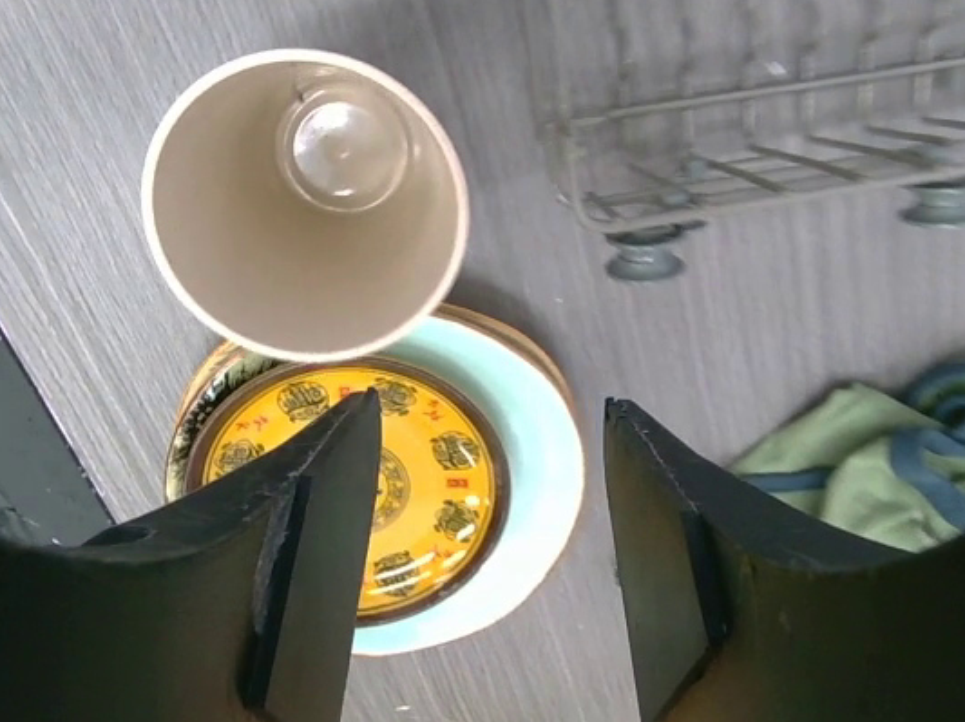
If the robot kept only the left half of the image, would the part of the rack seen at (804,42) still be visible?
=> no
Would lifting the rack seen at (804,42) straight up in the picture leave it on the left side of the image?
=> no
